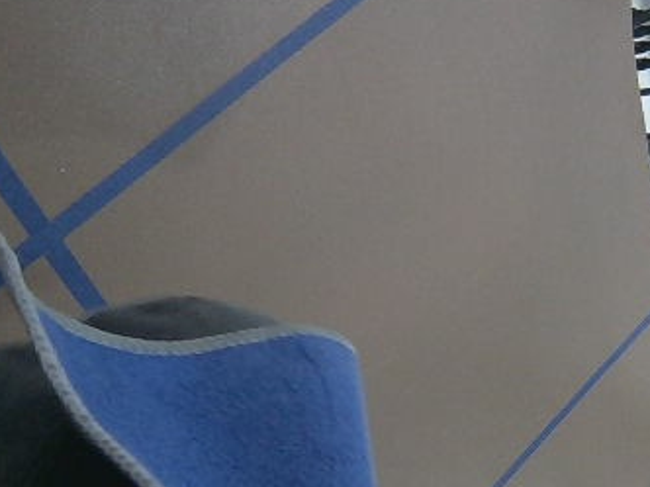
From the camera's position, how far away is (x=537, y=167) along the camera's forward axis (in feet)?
1.948

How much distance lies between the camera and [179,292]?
0.436 metres

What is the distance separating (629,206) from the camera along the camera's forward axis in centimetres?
68.5

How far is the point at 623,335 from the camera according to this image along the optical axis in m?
0.740

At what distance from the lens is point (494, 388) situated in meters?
0.637

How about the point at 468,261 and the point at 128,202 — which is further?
the point at 468,261

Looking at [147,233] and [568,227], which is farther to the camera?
[568,227]

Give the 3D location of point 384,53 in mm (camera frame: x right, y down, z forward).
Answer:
(31, -98, 479)

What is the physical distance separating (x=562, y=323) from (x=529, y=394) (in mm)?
58

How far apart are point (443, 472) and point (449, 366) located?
3.35 inches

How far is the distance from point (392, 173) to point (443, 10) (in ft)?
0.298

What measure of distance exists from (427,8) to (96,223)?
214 mm

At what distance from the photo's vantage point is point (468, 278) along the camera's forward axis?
1.907ft

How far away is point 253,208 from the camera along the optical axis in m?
0.452

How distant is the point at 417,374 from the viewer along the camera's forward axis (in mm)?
575

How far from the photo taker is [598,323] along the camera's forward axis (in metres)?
0.705

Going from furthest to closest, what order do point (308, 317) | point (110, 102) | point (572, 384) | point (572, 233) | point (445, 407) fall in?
point (572, 384)
point (572, 233)
point (445, 407)
point (308, 317)
point (110, 102)

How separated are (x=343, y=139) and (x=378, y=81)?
3.7 centimetres

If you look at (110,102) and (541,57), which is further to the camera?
(541,57)

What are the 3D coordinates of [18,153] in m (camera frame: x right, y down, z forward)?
(-0.121, -0.035, 0.367)

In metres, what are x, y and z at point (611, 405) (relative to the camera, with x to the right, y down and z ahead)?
(0.244, 0.138, 0.762)

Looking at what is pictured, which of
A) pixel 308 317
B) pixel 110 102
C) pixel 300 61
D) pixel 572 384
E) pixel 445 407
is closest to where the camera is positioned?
pixel 110 102

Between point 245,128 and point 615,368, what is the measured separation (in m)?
0.447
